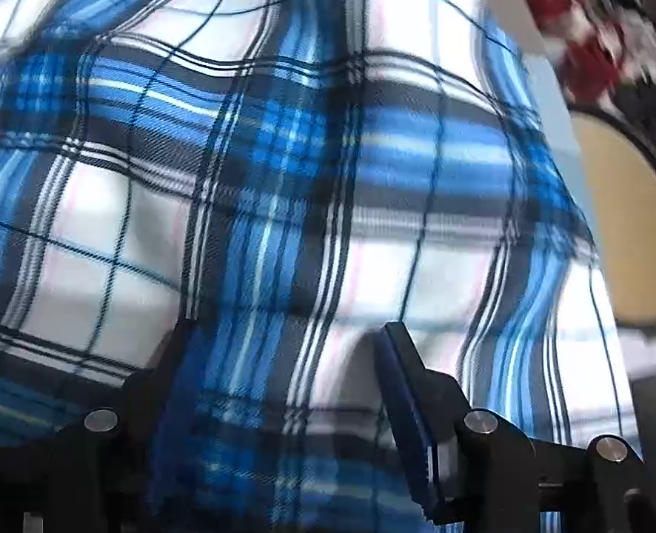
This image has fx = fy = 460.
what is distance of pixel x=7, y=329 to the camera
9.5 cm or so.
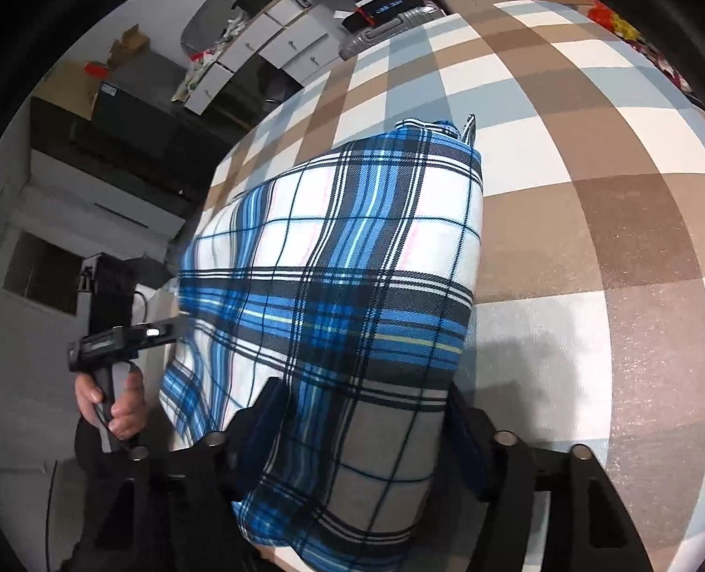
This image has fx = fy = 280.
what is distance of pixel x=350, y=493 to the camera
8.8 cm or so.
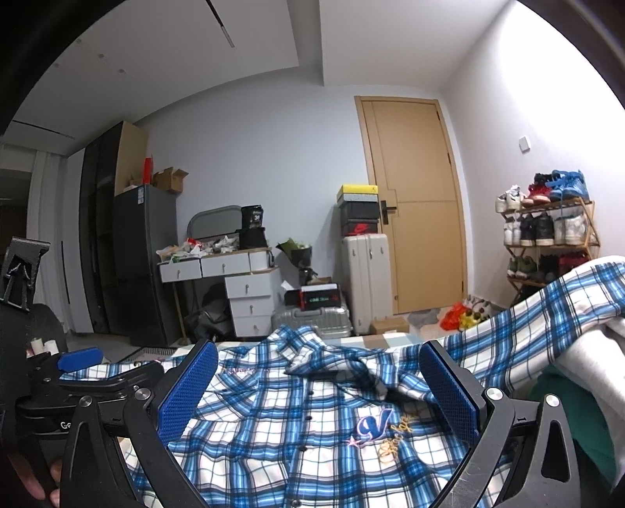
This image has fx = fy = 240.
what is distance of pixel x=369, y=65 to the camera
153.0 cm or so.
